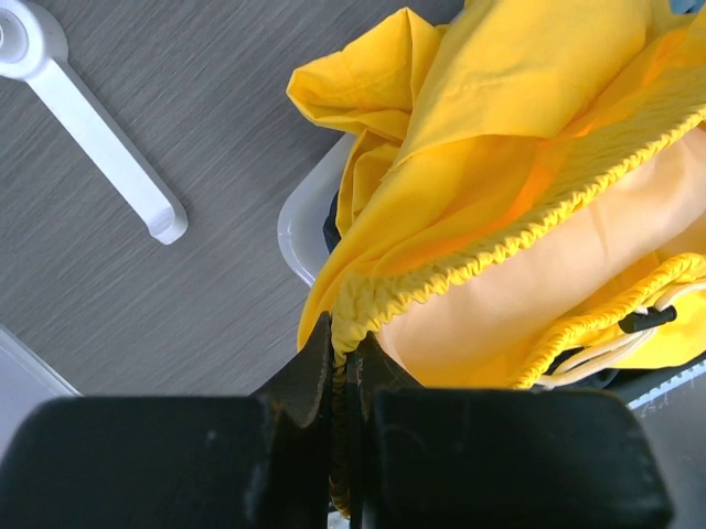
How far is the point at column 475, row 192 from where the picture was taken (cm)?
16.9
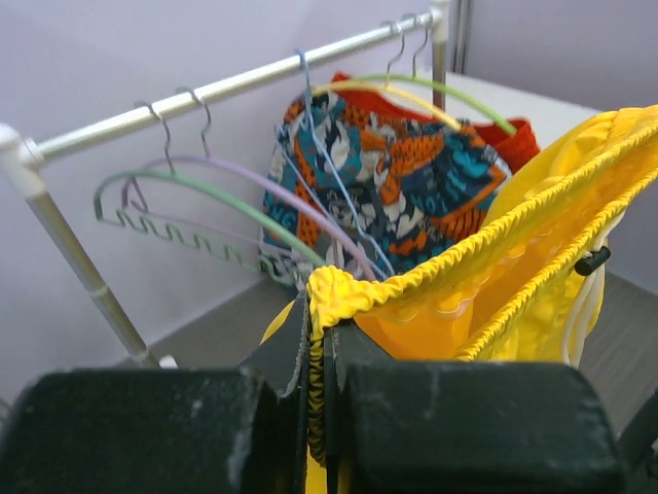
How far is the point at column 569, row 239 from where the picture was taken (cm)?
18.7
